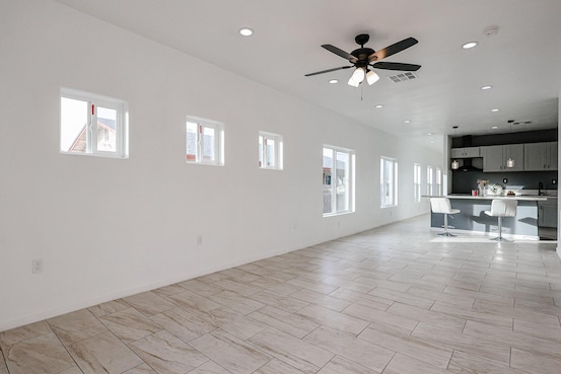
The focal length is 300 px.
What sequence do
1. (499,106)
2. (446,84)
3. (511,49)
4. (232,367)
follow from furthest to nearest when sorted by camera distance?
(499,106) → (446,84) → (511,49) → (232,367)

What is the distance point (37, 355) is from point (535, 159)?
10.9m

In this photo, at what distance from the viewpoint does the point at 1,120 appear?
2.43m

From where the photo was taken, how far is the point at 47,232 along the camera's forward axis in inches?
106

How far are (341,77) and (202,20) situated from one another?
2.28 metres

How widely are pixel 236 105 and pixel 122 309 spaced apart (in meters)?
3.02

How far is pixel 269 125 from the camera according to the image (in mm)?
5064

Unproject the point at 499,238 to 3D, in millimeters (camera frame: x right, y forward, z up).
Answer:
(4764, 6662, -1125)

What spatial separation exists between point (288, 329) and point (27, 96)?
3.03m

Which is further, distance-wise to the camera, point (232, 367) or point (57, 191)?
point (57, 191)

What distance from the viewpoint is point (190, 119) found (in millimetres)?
3960

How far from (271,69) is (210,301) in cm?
316

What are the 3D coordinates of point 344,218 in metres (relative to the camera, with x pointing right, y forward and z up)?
(1.49, 7.09, -0.74)

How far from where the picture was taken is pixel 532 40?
11.1ft

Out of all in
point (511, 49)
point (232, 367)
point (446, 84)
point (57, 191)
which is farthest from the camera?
point (446, 84)

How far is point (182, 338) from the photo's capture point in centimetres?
241

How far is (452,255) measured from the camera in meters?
5.27

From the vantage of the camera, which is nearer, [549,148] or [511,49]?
[511,49]

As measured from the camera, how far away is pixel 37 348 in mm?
2219

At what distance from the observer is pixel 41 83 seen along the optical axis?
2.64 metres

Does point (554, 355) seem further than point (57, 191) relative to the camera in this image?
No

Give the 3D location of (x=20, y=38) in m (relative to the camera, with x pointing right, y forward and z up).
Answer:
(-2.24, 2.53, 1.29)

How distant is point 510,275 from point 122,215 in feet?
16.5
